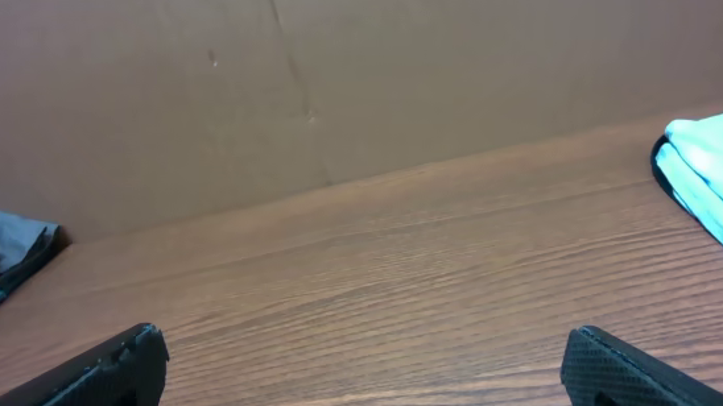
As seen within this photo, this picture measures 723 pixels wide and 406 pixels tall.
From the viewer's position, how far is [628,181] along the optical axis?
45.4cm

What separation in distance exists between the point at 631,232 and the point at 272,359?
1.099 ft

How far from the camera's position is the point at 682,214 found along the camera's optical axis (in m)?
0.384

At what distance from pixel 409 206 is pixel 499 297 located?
0.197 metres

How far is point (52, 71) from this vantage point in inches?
22.58

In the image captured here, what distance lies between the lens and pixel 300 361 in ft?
1.157

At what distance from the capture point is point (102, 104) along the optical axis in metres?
0.595

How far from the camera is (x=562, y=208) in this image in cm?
44.3

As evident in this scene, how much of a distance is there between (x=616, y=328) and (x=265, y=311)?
30.0 centimetres

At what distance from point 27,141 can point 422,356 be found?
2.136 feet

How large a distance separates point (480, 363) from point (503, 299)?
0.220ft

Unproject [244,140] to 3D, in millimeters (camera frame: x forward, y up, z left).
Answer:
(617, 91, 169)

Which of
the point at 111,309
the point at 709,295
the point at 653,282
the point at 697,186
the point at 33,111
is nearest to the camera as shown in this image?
the point at 709,295

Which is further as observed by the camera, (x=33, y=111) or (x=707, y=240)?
(x=33, y=111)

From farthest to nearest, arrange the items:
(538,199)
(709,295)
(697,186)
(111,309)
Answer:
(111,309) → (538,199) → (697,186) → (709,295)

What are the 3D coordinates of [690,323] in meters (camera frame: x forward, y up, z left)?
(0.287, -0.082, -0.222)

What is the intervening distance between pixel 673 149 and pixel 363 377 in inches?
15.24

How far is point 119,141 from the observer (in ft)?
2.037

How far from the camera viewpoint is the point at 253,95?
58.4 cm

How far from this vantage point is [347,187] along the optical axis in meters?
0.627

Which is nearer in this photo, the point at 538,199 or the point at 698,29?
the point at 538,199

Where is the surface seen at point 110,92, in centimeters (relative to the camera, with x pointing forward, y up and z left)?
(58.6, 15.3, 34.8)

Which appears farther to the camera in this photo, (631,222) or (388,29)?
(388,29)
